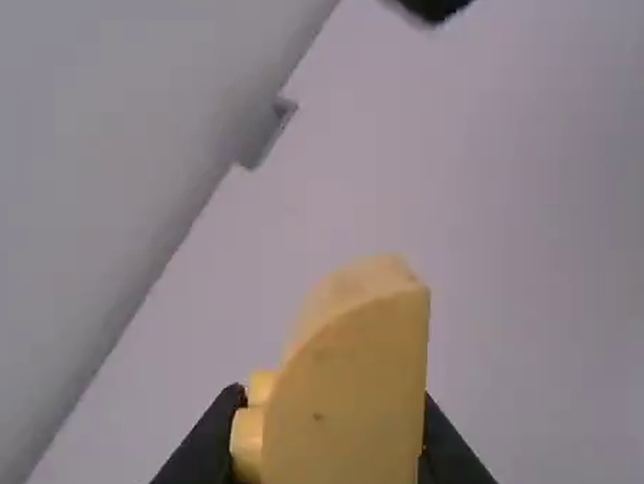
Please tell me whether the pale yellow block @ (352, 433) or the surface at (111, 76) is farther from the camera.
the surface at (111, 76)
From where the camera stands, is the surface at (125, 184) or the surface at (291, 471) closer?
the surface at (291, 471)
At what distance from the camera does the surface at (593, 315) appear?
about 10.2 inches
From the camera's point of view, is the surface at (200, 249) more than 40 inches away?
no
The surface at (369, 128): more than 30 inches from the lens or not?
no
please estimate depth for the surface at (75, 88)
about 15.1 inches
